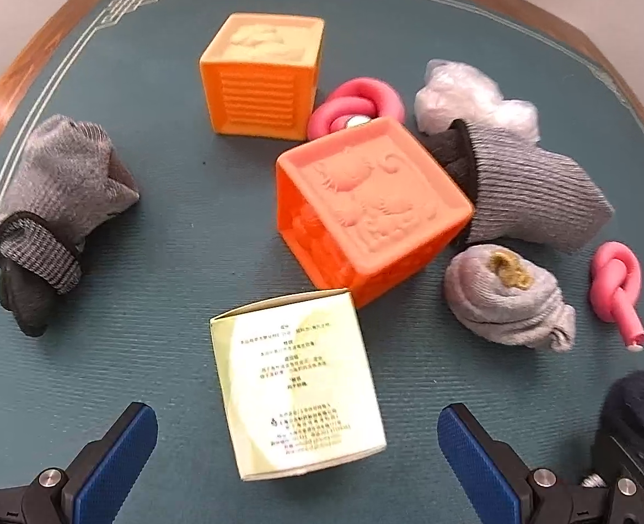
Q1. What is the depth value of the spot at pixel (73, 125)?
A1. 105 mm

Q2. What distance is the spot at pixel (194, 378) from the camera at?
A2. 129 mm

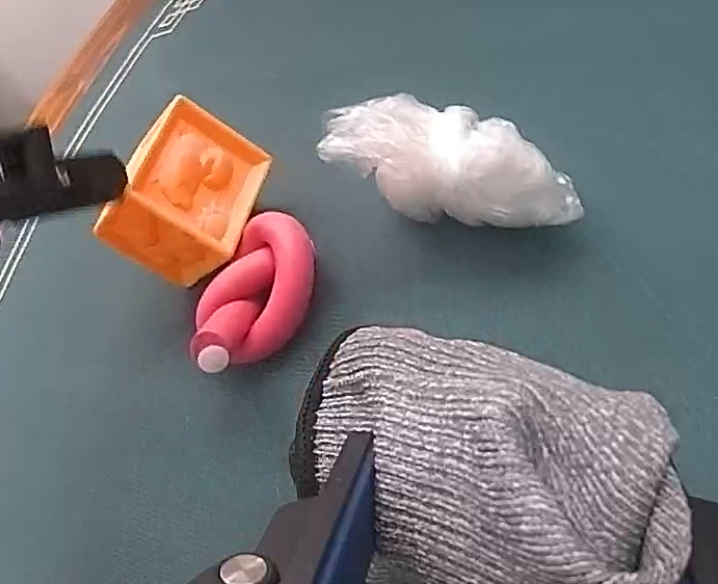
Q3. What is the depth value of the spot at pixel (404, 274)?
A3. 247 mm

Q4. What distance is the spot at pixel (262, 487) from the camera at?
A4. 225 mm

